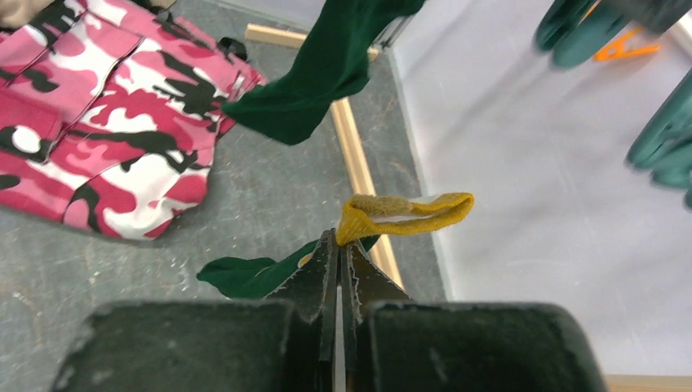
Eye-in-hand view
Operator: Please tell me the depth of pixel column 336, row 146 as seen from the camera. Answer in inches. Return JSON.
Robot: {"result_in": 23.8}
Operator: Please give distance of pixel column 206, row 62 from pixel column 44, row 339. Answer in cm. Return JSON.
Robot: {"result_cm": 37.4}
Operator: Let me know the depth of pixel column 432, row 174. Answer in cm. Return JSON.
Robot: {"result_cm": 66.5}
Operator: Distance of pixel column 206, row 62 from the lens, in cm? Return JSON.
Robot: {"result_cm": 49.3}
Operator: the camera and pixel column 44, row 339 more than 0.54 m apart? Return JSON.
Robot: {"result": false}
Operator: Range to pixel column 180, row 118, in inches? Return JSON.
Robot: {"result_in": 17.7}
